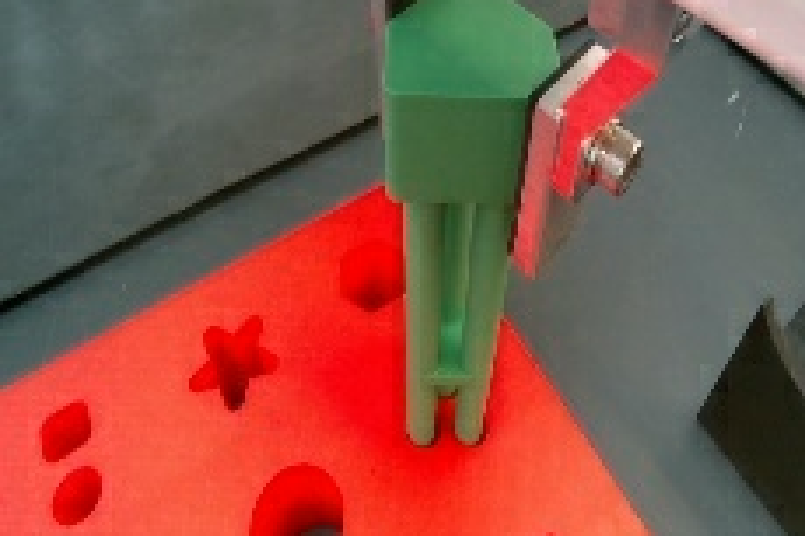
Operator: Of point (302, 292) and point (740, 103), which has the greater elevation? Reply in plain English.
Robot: It's point (302, 292).
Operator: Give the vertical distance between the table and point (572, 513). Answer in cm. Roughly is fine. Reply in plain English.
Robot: It's 5 cm up.
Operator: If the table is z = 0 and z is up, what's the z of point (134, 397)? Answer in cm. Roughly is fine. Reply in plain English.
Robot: Its height is 5 cm.
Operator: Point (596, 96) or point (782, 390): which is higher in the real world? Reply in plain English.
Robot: Point (596, 96) is higher.
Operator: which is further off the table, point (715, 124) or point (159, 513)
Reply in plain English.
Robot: Point (159, 513) is higher.
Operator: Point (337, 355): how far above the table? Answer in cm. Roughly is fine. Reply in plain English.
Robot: Its height is 5 cm.
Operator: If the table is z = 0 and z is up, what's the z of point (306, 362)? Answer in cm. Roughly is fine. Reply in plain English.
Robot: Its height is 5 cm.
